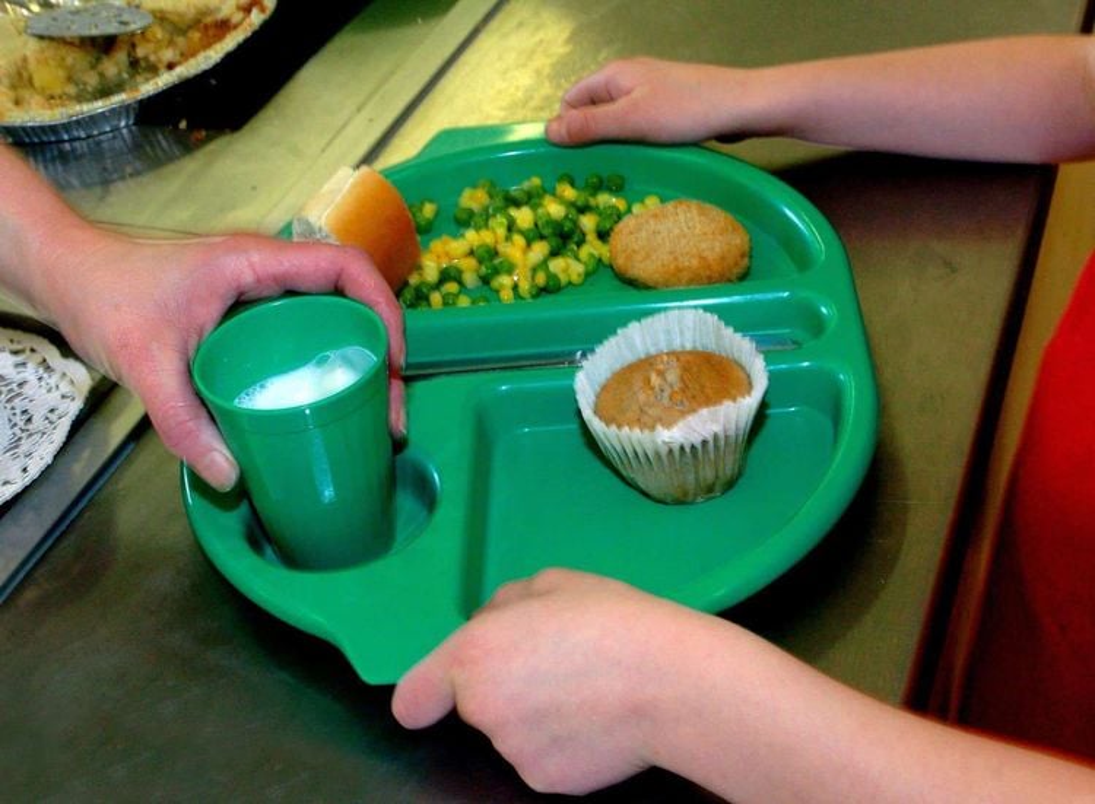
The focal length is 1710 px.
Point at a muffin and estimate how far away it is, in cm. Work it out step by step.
Pixel: (673, 403)
Opposite edges: (665, 312), (684, 501)
Span in the image = √((684 − 665)² + (501 − 312)²) = 190 px
True span ≈ 8.0 cm
Depth = focal length × true span / span in the image = 1710 × 8.0 / 190 = 72.0 cm
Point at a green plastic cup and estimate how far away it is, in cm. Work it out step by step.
Pixel: (305, 423)
Opposite edges: (273, 301), (343, 566)
Span in the image = √((343 − 273)² + (566 − 301)²) = 274 px
True span ≈ 10.9 cm
Depth = focal length × true span / span in the image = 1710 × 10.9 / 274 = 68.0 cm
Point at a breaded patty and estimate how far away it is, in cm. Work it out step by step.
Pixel: (679, 245)
Opposite edges: (609, 247), (749, 245)
Span in the image = √((749 − 609)² + (247 − 245)²) = 140 px
True span ≈ 6.7 cm
Depth = focal length × true span / span in the image = 1710 × 6.7 / 140 = 81.8 cm
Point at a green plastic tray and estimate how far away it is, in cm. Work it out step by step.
Pixel: (539, 447)
Opposite edges: (259, 604), (848, 277)
Span in the image = √((848 − 259)² + (604 − 277)²) = 674 px
True span ≈ 29.2 cm
Depth = focal length × true span / span in the image = 1710 × 29.2 / 674 = 74.1 cm
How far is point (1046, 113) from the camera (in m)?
0.84
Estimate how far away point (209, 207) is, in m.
0.97
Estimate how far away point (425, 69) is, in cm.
104.0
